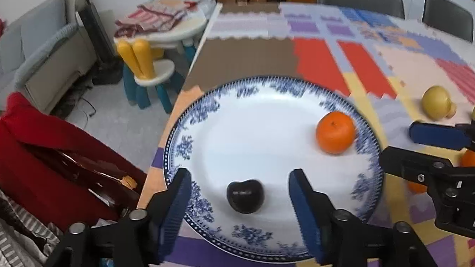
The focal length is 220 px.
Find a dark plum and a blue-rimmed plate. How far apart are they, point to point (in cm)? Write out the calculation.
Dark plum: at (245, 194), depth ~ 15.6 cm
Blue-rimmed plate: at (271, 247), depth ~ 13.6 cm
Gap across the image ~ 4.0 cm
Depth gap = 15.6 - 13.6 = 2.0 cm
Distance = sqrt(gap across the image**2 + depth gap**2) = sqrt(4.0**2 + 2.0**2) = 4.5 cm
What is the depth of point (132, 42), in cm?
100.7
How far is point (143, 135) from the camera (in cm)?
119.3
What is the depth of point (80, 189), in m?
0.28
